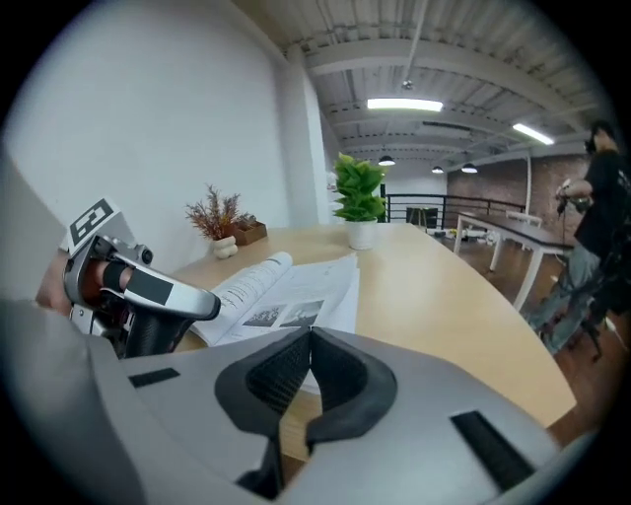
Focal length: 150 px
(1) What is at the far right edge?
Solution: It is a person in a dark shirt standing by a table.
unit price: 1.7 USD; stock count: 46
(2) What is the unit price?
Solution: 1.7 USD
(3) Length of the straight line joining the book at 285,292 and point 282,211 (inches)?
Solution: 47.5
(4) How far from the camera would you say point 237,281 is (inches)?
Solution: 10.1
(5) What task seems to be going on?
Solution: Someone seems to be using hand-held grippers to handle an open book on a desk.
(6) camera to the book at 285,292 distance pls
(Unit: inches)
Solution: 10.6
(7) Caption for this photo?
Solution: A wrist-mounted fisheye view of grippers over a wooden desk in an open workspace.
